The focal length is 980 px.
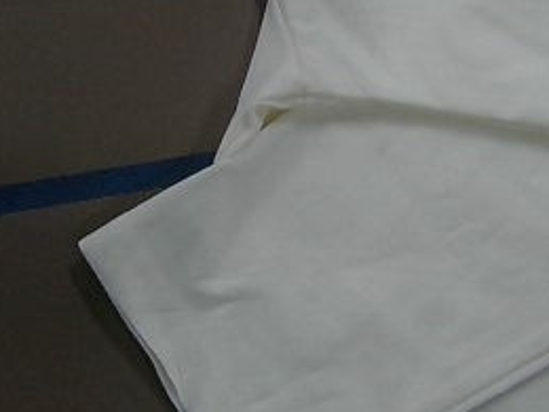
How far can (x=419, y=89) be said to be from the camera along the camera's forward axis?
36.1 cm

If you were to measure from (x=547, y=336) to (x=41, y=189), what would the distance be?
0.185 meters

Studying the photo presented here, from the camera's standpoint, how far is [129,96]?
358mm

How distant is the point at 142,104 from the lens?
1.173ft

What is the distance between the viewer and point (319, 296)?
13.60 inches

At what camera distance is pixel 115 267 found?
1.129 ft

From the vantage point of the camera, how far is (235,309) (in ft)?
1.127

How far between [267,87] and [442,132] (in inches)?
2.62

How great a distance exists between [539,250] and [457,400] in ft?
0.199

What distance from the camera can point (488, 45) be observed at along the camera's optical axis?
0.365 meters

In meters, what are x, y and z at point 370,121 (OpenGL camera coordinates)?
(0.035, 0.031, -0.358)

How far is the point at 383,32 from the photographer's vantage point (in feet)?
1.197

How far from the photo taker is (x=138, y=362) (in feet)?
1.121

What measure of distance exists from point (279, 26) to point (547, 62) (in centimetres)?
10.2

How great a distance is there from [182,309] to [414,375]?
8.3cm

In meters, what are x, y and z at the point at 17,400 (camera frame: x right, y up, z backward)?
(-0.085, -0.064, -0.337)

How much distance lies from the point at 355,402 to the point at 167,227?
0.088 meters

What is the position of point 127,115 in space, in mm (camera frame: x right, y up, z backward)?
(-53, 33, -356)
